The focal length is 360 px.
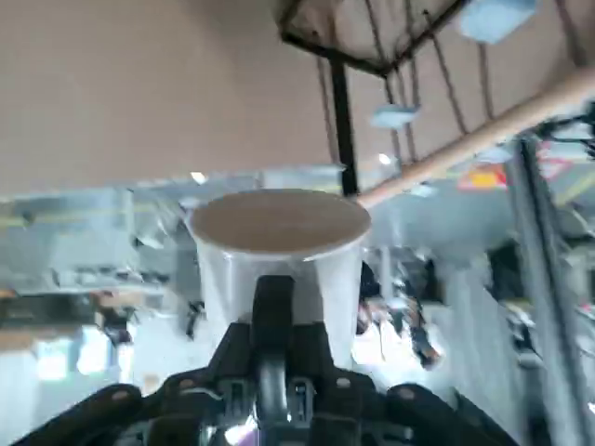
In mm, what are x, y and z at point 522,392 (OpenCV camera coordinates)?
(3459, 2579, 5537)

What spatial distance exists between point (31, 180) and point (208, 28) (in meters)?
0.526

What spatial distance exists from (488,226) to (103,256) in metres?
3.745

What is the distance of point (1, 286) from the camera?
91.91 inches

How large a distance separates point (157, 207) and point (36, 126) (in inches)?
56.32

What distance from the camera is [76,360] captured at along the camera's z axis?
4.517 metres

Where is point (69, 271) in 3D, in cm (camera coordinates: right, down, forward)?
(-160.4, 31.2, 247.6)

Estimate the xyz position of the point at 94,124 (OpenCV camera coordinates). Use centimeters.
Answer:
(-28.0, -13.9, 48.5)

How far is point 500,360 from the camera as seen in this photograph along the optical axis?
18.708 ft

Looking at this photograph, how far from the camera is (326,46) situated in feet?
1.173

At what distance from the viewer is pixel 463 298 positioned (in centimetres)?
597.6

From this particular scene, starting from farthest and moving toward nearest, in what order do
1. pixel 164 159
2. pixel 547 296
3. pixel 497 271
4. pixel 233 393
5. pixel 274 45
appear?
pixel 497 271 → pixel 164 159 → pixel 547 296 → pixel 274 45 → pixel 233 393

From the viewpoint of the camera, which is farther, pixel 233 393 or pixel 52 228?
pixel 52 228

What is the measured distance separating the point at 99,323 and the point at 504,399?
5.963 metres

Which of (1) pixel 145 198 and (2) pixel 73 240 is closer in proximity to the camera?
(1) pixel 145 198

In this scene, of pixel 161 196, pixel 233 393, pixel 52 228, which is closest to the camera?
pixel 233 393

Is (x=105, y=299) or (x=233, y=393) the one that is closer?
(x=233, y=393)

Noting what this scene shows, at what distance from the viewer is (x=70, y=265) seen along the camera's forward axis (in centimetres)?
249.4

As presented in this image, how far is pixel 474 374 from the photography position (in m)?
5.814

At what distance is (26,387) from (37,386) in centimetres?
10.9

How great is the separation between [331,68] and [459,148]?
196 millimetres

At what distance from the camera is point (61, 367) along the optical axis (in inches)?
172.04

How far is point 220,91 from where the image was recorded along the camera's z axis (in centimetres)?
42.8
